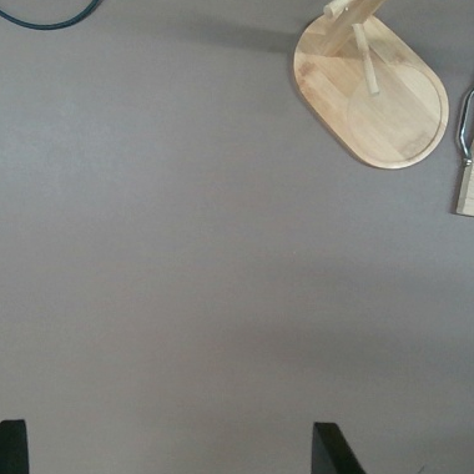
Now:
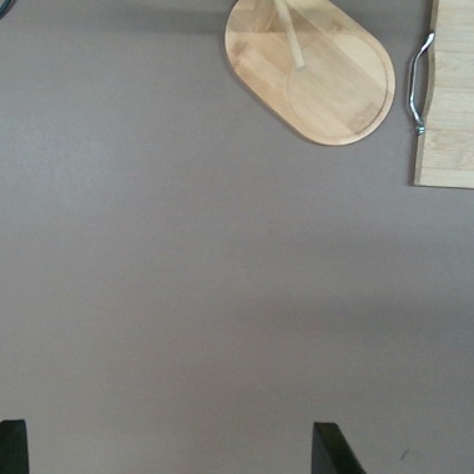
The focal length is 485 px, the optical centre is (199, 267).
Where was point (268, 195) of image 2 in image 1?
[318, 209]
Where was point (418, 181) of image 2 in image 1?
[461, 210]
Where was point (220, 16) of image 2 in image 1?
[290, 37]
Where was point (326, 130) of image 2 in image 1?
[379, 153]
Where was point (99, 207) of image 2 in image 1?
[156, 205]
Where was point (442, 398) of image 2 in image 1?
[462, 419]
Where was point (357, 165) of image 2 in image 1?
[404, 189]
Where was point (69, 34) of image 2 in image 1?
[147, 39]
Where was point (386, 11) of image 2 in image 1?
[446, 48]
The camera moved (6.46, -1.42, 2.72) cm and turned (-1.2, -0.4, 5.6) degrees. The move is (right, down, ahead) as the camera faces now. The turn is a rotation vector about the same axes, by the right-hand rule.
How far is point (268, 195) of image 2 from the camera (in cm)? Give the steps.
Same point in image 1: (318, 209)
Lens distortion: small
Corrected for the turn = (318, 209) rotated by (1.2, 0.4, -5.6) degrees = (315, 187)
Disparity in x = 315 − 268 = 47 px
Pixels from centre = 315 − 199 = 116 px
Depth = (focal length × move right − pixels from centre × move ahead) ÷ disparity = (485 × 6.46 − 116 × 2.72) ÷ 47 = (3133.1 − 315.52) ÷ 47 = 2817.58 ÷ 47 = 59.9 cm
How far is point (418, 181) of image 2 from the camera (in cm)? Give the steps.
Same point in image 1: (461, 210)
Lens distortion: small
Corrected for the turn = (461, 210) rotated by (1.2, 0.4, -5.6) degrees = (459, 174)
Disparity in x = 459 − 418 = 41 px
Pixels from centre = 459 − 199 = 260 px
Depth = (focal length × move right − pixels from centre × move ahead) ÷ disparity = (485 × 6.46 − 260 × 2.72) ÷ 41 = (3133.1 − 707.2) ÷ 41 = 2425.9 ÷ 41 = 59.2 cm
